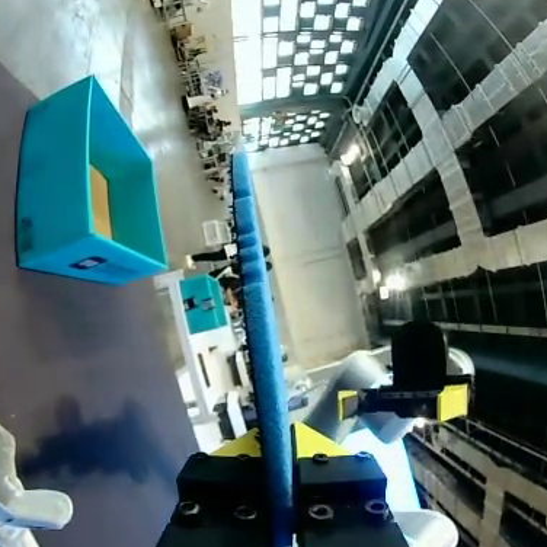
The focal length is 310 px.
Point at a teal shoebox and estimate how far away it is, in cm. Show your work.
Position in the image: (204, 301)
Edges: (198, 277), (209, 331)
Size in the image = sqrt((209 - 198)**2 + (331 - 277)**2) = 55 px
Actual size ~ 28.2 cm
Depth = focal length * actual size / size in the image = 310 * 28.2 / 55 = 158.9 cm
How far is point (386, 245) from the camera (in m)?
8.559
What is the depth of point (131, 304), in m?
0.739
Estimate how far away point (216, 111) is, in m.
7.527
